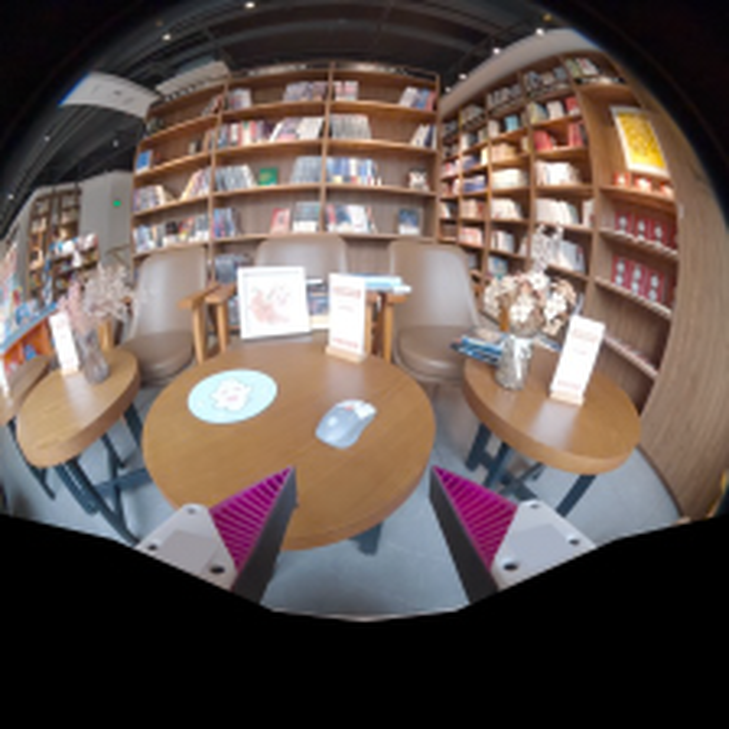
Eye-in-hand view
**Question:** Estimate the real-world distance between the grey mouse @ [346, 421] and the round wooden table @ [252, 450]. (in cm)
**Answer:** 16.7

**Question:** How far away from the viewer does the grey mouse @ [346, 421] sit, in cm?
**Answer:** 46.8

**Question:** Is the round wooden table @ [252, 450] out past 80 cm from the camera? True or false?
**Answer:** false

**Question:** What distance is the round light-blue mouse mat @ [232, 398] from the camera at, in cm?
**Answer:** 55.2

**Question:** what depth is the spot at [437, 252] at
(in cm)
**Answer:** 134.7

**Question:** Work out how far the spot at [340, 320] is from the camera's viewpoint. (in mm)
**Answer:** 730

